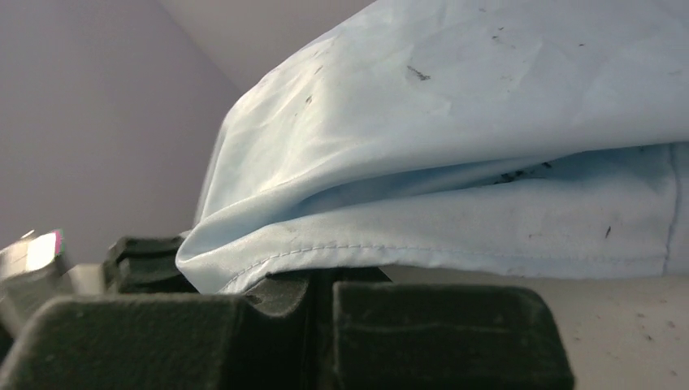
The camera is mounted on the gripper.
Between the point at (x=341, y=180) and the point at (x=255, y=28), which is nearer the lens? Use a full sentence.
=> Of the point at (x=255, y=28) and the point at (x=341, y=180), nearest the camera position is the point at (x=341, y=180).
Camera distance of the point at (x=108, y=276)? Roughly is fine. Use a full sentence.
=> From the lens, the point at (x=108, y=276) is about 25 centimetres away.
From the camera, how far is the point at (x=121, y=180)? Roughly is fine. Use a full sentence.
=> The z-distance from the camera to the point at (x=121, y=180) is 70 centimetres.
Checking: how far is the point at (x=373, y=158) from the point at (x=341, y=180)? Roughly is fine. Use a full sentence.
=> Going straight from the point at (x=373, y=158) to the point at (x=341, y=180) covers 1 centimetre.
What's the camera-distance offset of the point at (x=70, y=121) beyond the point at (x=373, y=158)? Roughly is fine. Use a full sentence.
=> The depth gap between the point at (x=373, y=158) and the farther point at (x=70, y=121) is 56 centimetres.
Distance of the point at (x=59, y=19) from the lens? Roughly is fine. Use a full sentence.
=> The camera depth at the point at (x=59, y=19) is 67 centimetres.
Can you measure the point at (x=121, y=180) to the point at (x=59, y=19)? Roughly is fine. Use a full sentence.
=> A straight line from the point at (x=121, y=180) to the point at (x=59, y=19) would be 33 centimetres long.
